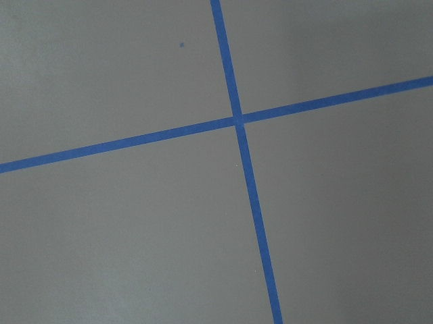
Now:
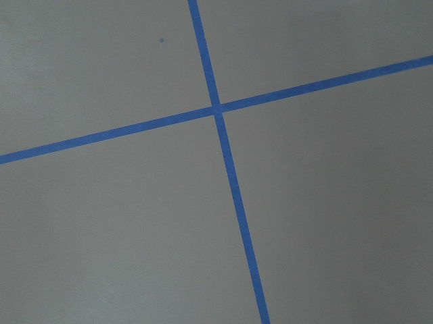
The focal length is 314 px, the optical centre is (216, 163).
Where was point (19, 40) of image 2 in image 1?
[29, 41]
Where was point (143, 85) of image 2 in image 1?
[161, 92]
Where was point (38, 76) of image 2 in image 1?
[49, 79]
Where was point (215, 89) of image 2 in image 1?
[237, 98]
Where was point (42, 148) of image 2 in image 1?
[53, 155]
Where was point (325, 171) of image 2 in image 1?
[349, 188]
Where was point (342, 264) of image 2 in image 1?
[363, 284]
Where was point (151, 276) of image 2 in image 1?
[164, 291]
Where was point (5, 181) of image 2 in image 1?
[14, 189]
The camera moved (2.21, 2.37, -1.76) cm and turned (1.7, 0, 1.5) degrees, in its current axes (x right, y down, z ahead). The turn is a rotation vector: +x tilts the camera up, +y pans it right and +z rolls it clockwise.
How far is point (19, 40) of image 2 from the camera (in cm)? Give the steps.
Match in image 1: (29, 41)
Lens distortion: small
Corrected for the turn = (29, 41) rotated by (-1.7, 0, -1.5) degrees = (28, 56)
Parallax in y = 56 - 40 = 16 px
Pixels from centre = 56 - 163 = -107 px
Depth = (focal length * move down - pixels from centre * move ahead) / parallax = (314 * 2.37 - (-107) * (-1.76)) / 16 = (744.18 - 188.32) / 16 = 555.86 / 16 = 34.7 cm
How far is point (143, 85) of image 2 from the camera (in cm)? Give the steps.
Match in image 1: (161, 92)
Lens distortion: small
Corrected for the turn = (161, 92) rotated by (-1.7, 0, -1.5) degrees = (160, 103)
Parallax in y = 103 - 85 = 18 px
Pixels from centre = 103 - 163 = -60 px
Depth = (focal length * move down - pixels from centre * move ahead) / parallax = (314 * 2.37 - (-60) * (-1.76)) / 18 = (744.18 - 105.6) / 18 = 638.58 / 18 = 35.5 cm
